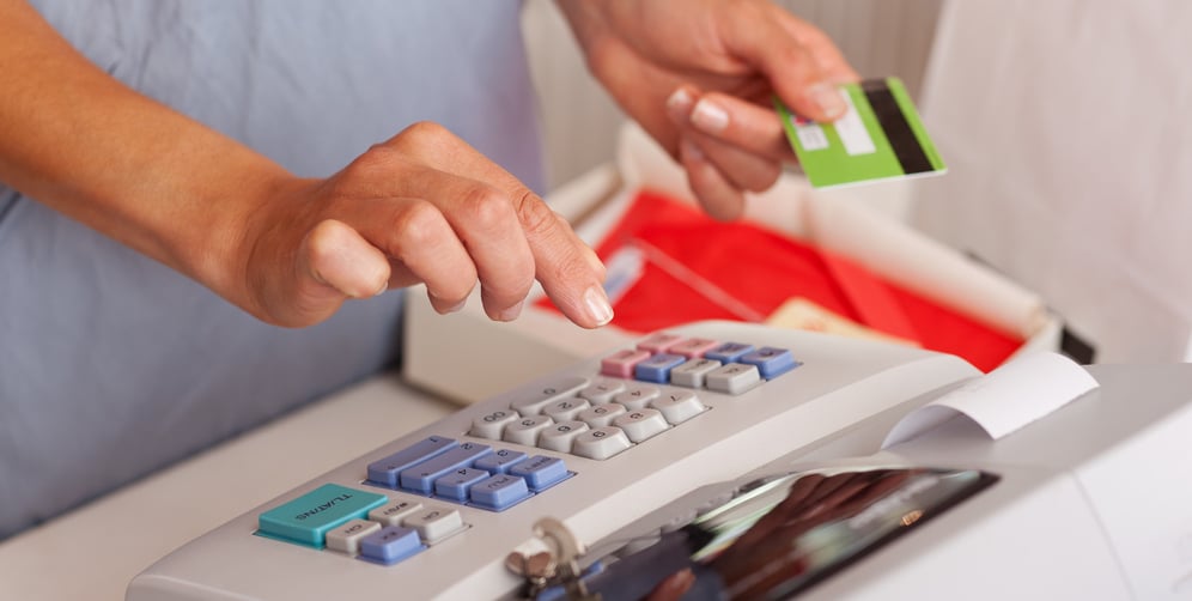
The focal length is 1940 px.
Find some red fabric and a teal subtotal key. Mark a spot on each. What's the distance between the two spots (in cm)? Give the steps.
Red fabric: at (777, 281), depth ≈ 90.6 cm
Teal subtotal key: at (317, 514), depth ≈ 56.5 cm
Gap in the image plane ≈ 18.0 cm
Depth gap = 90.6 - 56.5 = 34.1 cm
Total distance = sqrt(gap in the image plane^2 + depth gap^2) = sqrt(18.0^2 + 34.1^2) = 38.6 cm
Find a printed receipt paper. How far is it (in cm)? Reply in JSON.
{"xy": [1002, 398], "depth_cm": 54.6}
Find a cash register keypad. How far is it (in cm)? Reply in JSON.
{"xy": [515, 472], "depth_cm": 56.9}
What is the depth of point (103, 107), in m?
0.621
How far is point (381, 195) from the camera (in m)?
0.569
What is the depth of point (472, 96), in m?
0.838
